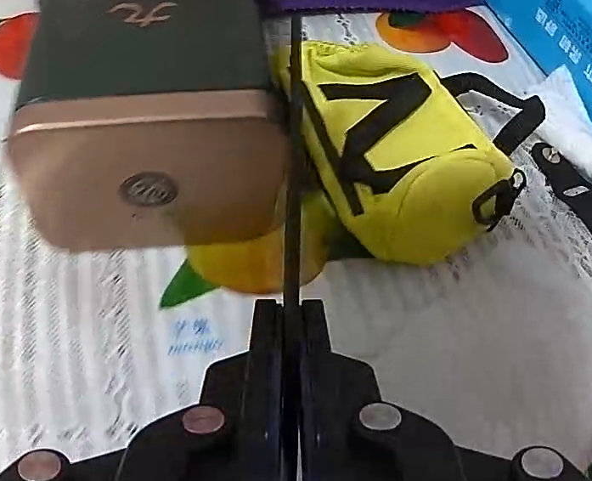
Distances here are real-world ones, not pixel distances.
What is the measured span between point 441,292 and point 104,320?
118 millimetres

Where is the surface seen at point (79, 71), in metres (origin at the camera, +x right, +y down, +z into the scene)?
(-0.061, -0.047, 0.133)

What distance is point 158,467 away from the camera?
68mm

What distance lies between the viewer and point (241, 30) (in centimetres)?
15.3

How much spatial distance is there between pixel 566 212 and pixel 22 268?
0.741 ft

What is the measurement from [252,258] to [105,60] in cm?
8.3

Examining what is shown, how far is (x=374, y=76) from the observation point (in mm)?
213

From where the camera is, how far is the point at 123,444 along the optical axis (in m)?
0.141

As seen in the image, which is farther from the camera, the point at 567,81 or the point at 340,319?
the point at 567,81

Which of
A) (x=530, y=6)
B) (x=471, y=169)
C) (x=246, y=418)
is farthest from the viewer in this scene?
(x=530, y=6)

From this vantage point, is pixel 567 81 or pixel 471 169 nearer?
pixel 471 169

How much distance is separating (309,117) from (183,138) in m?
0.072

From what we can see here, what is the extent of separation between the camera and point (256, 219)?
17.7cm

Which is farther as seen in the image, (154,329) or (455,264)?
(455,264)

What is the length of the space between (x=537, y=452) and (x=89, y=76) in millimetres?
138

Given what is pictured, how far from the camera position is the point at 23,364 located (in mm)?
147

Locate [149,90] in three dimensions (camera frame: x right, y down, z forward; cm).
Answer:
(-4.0, -4.0, 13.3)

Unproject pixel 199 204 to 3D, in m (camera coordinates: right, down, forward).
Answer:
(-0.030, -0.011, 0.162)

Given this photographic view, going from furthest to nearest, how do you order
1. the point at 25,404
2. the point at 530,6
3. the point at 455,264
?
1. the point at 530,6
2. the point at 455,264
3. the point at 25,404

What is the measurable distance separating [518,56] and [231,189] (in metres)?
0.215

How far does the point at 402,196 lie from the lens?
168 millimetres

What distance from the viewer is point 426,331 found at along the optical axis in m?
0.177

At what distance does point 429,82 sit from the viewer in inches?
8.24
